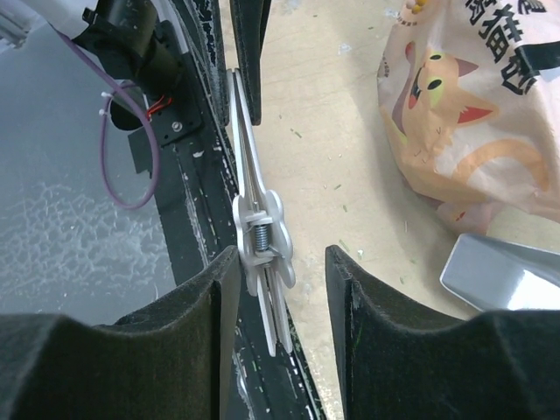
> Which word, right or left, makes 'the cat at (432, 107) is not to the ___ of the gripper' true from the camera's view?
Left
> To tow the cat toward the nearer side edge of the picture, do you pull it left?
No
